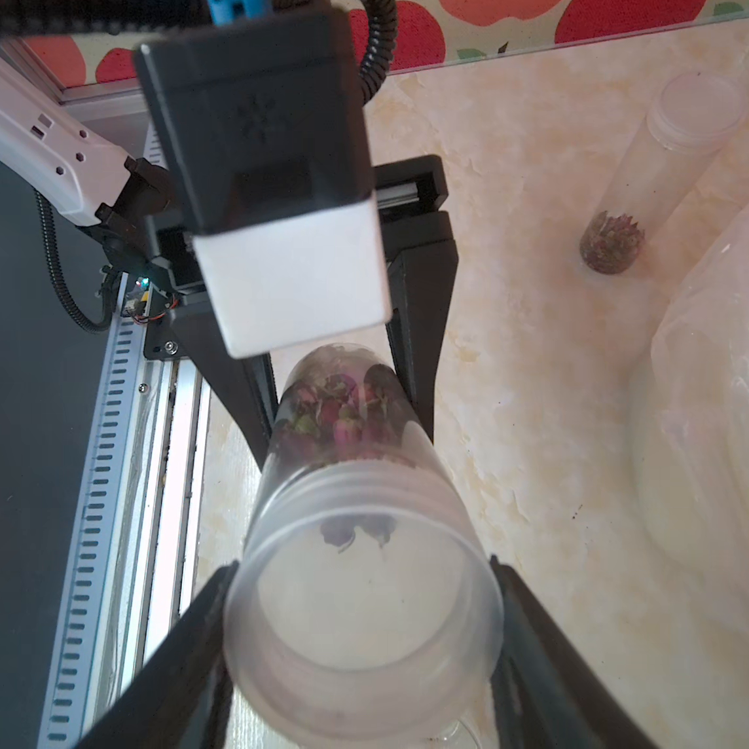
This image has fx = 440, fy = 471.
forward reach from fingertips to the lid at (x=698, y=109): 10.5 inches
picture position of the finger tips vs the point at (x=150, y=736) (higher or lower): higher
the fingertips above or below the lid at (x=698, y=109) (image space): below
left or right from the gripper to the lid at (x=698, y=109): right
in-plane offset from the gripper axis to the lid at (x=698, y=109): right by 8.8 inches; up by 3.4 inches
